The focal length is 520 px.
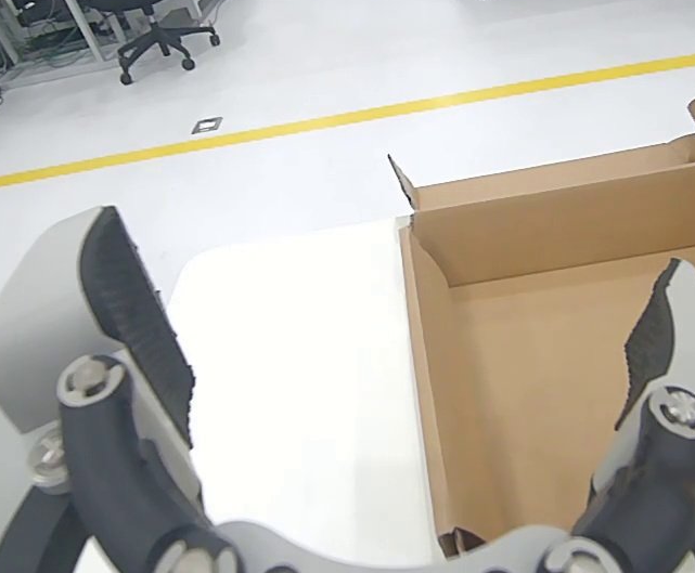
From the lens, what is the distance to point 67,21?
363.5 centimetres

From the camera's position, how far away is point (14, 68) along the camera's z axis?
11.689ft

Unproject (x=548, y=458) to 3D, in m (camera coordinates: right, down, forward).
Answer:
(0.114, 0.098, 0.295)

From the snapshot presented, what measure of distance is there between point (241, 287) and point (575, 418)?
0.292 m

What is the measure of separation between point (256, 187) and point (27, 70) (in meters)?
2.640

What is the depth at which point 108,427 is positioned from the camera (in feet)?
0.250

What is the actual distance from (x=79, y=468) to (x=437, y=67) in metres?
2.444

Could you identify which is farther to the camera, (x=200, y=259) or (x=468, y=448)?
(x=200, y=259)

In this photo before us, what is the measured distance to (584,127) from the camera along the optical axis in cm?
171.8

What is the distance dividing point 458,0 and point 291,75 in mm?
1090

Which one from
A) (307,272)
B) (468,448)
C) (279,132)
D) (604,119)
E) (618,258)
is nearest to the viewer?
(468,448)

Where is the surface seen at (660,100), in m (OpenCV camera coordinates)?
(1.139, -0.672, 1.729)

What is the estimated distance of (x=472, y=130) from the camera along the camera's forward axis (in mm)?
1847

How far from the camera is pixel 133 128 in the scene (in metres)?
2.477

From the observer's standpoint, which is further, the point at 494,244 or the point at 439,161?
the point at 439,161

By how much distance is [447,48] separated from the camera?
2368mm

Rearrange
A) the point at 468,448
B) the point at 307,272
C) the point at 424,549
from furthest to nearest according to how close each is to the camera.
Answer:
1. the point at 307,272
2. the point at 424,549
3. the point at 468,448

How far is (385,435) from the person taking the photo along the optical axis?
34.7cm

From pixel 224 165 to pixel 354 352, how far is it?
1799mm

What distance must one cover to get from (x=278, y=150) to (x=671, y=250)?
180.7 centimetres

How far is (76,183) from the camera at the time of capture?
221.6 centimetres

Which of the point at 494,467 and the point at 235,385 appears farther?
the point at 235,385

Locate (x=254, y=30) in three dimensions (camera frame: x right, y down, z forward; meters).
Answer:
(-0.580, -1.570, 3.080)
